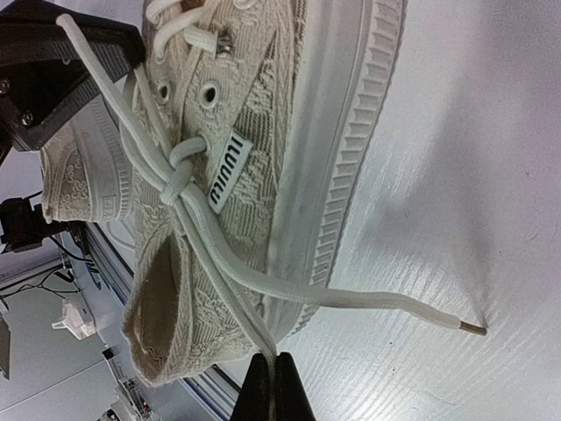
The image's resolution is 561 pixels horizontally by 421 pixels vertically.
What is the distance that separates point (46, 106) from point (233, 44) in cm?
10.0

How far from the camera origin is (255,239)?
0.297ft

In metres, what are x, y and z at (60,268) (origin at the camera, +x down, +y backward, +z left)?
(0.158, -0.676, 0.584)

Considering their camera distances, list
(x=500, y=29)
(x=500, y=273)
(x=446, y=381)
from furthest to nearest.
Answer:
(x=446, y=381) > (x=500, y=273) > (x=500, y=29)

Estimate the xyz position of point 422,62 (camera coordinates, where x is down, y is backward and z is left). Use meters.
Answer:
(-0.050, -0.086, -0.050)

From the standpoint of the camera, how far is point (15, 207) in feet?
1.220

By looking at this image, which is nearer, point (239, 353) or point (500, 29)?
point (500, 29)

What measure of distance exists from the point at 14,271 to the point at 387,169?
872mm

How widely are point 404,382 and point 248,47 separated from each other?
16.1 cm

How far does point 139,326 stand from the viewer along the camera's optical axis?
11.3 centimetres

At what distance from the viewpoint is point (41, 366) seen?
1117mm

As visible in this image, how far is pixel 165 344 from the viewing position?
10.6cm

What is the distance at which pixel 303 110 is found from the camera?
0.253 ft

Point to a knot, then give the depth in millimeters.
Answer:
[171, 189], 85 millimeters

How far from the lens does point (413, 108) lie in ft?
0.307

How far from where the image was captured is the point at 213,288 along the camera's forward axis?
3.73 inches

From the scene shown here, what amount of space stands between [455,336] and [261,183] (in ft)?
0.337

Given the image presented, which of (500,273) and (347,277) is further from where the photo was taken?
(347,277)
